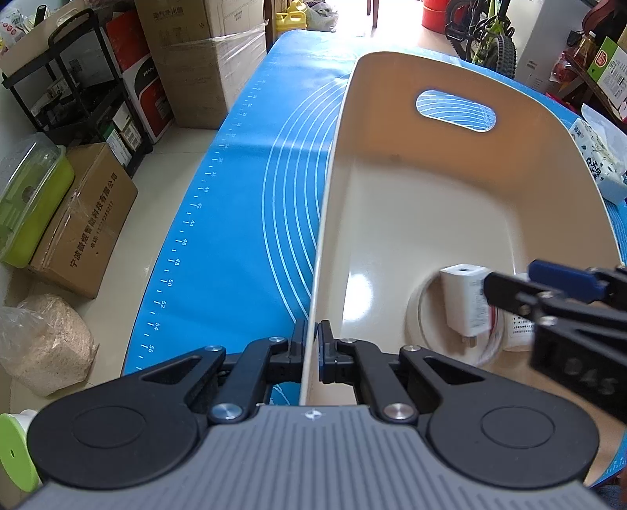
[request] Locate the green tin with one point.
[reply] Not in the image
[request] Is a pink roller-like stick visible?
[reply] Nope
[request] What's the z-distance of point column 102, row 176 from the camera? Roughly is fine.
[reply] 64 centimetres
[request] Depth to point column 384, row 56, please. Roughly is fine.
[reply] 19 centimetres
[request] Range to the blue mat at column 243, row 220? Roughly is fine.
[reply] 26 centimetres
